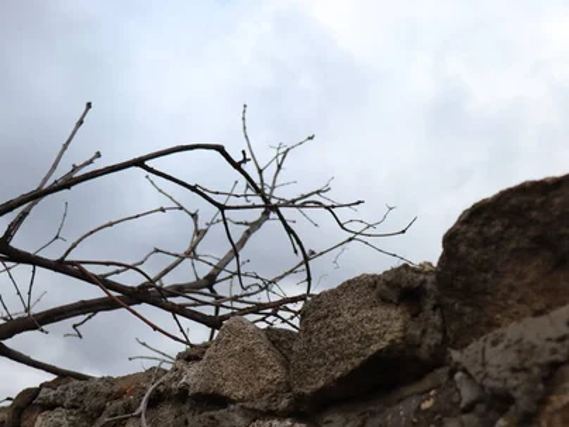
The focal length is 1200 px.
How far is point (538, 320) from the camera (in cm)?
154.2
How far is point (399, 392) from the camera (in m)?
1.740
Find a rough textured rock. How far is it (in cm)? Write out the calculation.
Pixel: (368, 336)
Edges: (290, 378), (434, 299)
Size in pixels = sqrt((434 - 290)^2 + (378 - 299)^2) = 164 px
True size: about 24.0 cm
Depth = focal length * true size / size in pixels = 1200 * 24.0 / 164 = 175.6 cm
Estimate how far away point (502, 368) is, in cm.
154.5
